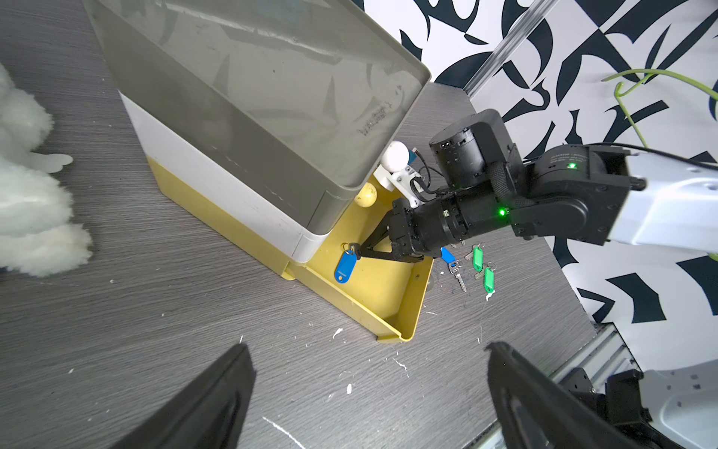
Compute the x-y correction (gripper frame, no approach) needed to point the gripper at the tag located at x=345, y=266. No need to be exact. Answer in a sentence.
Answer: It's 30 millimeters to the left and 137 millimeters down in the gripper's frame.
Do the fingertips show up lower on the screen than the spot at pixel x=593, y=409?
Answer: No.
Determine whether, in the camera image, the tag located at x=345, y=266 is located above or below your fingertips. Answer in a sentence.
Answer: In the camera image, the tag located at x=345, y=266 is above the fingertips.
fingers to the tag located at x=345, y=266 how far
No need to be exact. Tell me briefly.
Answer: Around 271 millimeters to the tag located at x=345, y=266.
